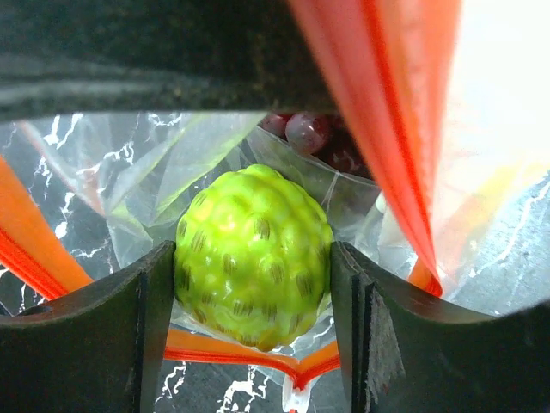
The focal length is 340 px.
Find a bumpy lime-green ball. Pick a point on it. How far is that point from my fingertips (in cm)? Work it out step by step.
Where the fingertips would meet: pixel (257, 247), depth: about 14.9 cm
Bumpy lime-green ball: pixel (254, 241), depth: about 11.9 cm
Forward = object depth - fingertip depth = 11.9 - 14.9 = -3.0 cm
Right of the fingertips: about 0.1 cm
Down from the fingertips: about -0.6 cm
Distance = sqrt(forward^2 + right^2 + down^2) = sqrt((-3.0)^2 + 0.1^2 + (-0.6)^2) = 3.1 cm
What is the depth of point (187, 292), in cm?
12.6
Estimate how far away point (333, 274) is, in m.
0.13
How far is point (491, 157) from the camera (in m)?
0.16
